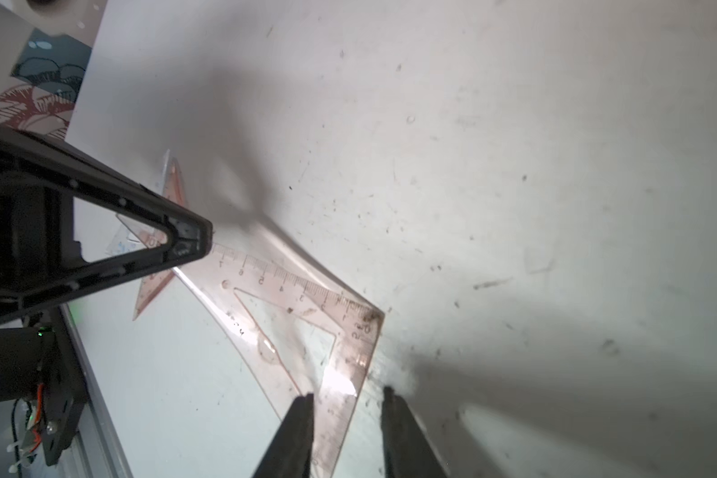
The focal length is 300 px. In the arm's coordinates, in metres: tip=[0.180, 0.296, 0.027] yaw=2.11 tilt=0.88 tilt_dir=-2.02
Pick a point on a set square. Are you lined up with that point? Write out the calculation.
Set square: pixel (284, 298)
Where the gripper would land if it went straight down: (376, 396)
Gap right in the image ≈ -0.044 m
Gap up in the image ≈ 0.035 m
Image right, in the arm's axes = (cos(yaw), sin(yaw)) = (cos(2.11), sin(2.11)) = (-0.513, 0.858)
Image up, in the arm's axes = (-sin(yaw), cos(yaw)) = (-0.858, -0.513)
Move = gap right · image right + gap up · image up = -0.044 · (-0.513, 0.858) + 0.035 · (-0.858, -0.513) = (-0.007, -0.056) m
Goal = tip + move = (0.180, 0.296) + (-0.007, -0.056) = (0.173, 0.240) m
Distance to move = √((-0.007)² + (-0.056)²) = 0.056 m
Lined up (within 0.02 m)? 0.056 ≥ 0.02, so no
